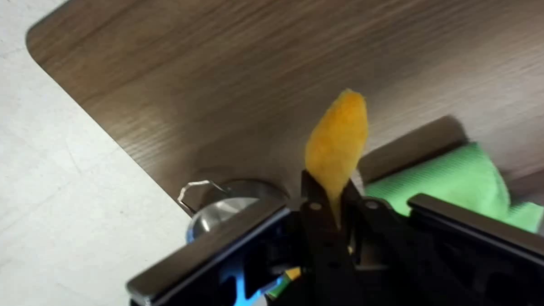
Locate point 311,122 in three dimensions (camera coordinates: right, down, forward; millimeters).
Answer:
(31, -24, 261)

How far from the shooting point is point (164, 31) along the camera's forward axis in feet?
0.708

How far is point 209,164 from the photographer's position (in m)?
0.284

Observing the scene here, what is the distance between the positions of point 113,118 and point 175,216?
1.163 m

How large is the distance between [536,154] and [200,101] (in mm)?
273

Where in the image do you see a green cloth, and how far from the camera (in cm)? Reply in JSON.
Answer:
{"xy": [445, 188], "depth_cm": 26.4}

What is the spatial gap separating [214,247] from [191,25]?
0.527 ft

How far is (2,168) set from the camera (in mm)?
1181

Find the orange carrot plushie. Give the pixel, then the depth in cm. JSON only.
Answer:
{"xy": [338, 137], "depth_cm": 14.9}

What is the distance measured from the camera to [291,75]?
23.7 centimetres

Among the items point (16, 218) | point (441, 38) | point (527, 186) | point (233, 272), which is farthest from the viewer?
point (16, 218)

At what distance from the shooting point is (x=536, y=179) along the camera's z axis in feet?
0.946

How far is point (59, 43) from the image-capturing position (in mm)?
219

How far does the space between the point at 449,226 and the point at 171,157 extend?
22.0 cm

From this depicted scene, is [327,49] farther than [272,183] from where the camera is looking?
No

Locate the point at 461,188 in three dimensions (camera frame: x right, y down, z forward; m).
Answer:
(0.149, 0.028, 0.263)

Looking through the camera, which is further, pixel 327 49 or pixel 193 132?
pixel 193 132

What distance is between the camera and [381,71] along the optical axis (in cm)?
23.7

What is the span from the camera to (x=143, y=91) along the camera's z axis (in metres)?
0.241
